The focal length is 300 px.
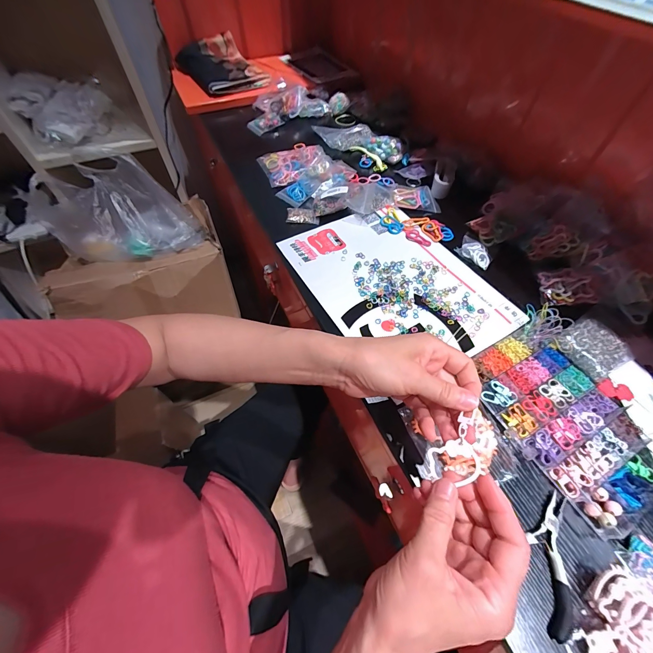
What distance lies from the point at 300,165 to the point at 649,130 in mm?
535

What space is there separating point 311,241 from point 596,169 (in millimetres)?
463

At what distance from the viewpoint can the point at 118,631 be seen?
0.595ft

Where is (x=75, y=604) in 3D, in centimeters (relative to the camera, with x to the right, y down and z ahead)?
(-14.1, 15.6, 17.0)

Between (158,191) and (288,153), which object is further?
(158,191)

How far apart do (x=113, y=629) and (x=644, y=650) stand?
39.3 centimetres

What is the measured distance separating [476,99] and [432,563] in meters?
0.989

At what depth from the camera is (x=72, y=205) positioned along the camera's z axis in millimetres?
779

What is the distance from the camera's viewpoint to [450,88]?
775 millimetres

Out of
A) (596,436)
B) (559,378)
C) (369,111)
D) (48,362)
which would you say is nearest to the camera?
(48,362)

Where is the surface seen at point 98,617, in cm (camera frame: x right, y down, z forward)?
(-13.3, 17.0, 17.7)

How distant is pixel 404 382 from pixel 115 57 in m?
0.938

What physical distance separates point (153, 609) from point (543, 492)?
360 mm

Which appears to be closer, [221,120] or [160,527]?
[160,527]

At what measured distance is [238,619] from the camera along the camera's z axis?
29.6cm

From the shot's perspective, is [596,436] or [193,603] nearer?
[193,603]

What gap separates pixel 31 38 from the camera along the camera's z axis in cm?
72.9

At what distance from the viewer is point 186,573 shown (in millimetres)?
234

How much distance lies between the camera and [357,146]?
0.664m

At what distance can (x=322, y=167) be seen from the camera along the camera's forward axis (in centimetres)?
61.1

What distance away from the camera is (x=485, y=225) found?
1.687ft

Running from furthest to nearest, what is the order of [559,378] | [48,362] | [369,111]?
[369,111] → [559,378] → [48,362]

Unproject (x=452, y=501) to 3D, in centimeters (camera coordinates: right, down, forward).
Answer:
(9.6, 13.4, 23.2)
